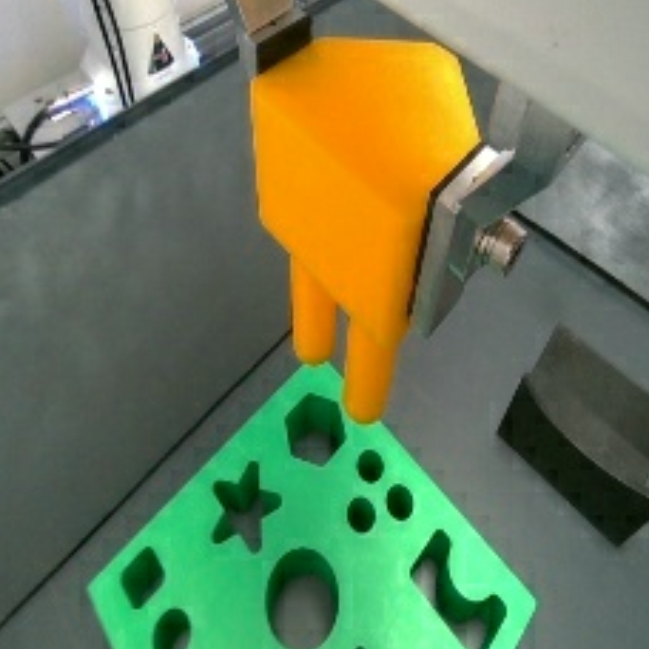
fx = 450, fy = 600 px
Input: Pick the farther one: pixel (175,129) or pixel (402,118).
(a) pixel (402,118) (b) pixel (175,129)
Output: (b) pixel (175,129)
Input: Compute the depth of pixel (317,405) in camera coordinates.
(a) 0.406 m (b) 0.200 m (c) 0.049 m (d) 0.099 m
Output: (a) 0.406 m
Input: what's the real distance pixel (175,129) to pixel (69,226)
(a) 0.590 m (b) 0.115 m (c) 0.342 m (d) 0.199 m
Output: (b) 0.115 m
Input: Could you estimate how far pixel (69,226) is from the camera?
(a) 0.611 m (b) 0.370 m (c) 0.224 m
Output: (b) 0.370 m
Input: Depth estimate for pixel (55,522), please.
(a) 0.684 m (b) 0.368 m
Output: (b) 0.368 m
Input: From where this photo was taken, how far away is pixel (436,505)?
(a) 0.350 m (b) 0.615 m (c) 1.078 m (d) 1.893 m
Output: (a) 0.350 m
